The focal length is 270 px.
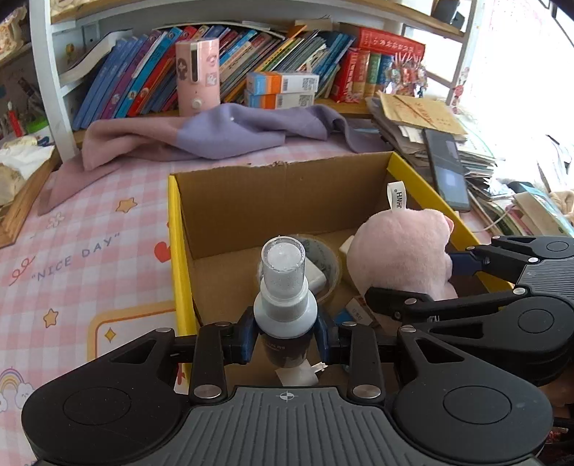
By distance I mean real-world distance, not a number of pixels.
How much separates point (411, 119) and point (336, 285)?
1.263 feet

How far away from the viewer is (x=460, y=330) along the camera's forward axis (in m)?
0.095

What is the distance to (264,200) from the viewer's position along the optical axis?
0.267 meters

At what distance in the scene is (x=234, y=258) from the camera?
30.1 centimetres

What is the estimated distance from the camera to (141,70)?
0.425 meters

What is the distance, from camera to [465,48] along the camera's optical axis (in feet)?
1.485

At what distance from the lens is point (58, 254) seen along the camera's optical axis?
0.276 meters

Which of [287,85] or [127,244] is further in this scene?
[287,85]

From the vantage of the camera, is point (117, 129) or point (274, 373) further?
point (117, 129)

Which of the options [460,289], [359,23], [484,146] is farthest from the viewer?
[359,23]

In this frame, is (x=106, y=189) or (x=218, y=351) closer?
(x=218, y=351)

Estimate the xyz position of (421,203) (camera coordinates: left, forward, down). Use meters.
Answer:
(-0.135, 0.249, -0.031)

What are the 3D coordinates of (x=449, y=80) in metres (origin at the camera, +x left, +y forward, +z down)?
(-0.435, 0.551, -0.417)

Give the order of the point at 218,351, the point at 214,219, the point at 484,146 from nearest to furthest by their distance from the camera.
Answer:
the point at 218,351
the point at 214,219
the point at 484,146

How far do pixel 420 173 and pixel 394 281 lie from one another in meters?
0.364

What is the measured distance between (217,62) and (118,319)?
0.451 metres

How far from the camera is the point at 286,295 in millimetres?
103

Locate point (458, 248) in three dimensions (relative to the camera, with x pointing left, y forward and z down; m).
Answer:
(-0.155, 0.210, 0.012)

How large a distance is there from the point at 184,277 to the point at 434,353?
0.146m

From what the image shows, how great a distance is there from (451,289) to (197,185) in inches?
8.75

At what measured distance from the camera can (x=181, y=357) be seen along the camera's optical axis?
0.284 ft

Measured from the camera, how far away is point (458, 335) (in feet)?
0.313
